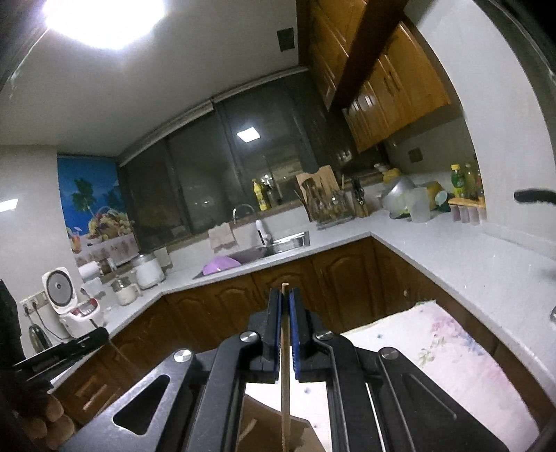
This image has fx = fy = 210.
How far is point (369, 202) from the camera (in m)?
1.537
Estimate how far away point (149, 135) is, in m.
1.758
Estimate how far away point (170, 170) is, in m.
1.881
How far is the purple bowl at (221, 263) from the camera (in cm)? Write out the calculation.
True size ≈ 24.2 cm
Edge pixels: (202, 268), (234, 259)
Size in pixels = sqrt((234 - 202)^2 + (268 - 259)^2) = 33 px
Depth = focal length * true size / size in pixels = 210 * 24.2 / 33 = 154.0 cm
